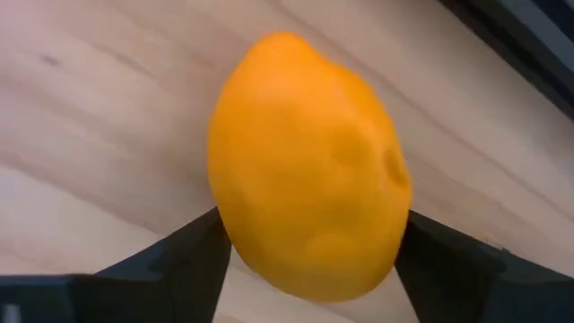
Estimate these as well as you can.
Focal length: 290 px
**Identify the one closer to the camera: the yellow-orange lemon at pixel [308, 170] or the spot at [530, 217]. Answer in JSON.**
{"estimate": "yellow-orange lemon at pixel [308, 170]"}

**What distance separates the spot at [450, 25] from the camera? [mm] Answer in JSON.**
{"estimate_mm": 118}

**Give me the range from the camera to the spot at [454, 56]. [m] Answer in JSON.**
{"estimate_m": 0.121}

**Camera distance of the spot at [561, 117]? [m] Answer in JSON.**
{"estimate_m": 0.137}

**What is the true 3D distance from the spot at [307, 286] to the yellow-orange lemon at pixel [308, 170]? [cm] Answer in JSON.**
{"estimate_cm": 3.4}

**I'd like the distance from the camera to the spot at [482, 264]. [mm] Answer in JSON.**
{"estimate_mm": 61}

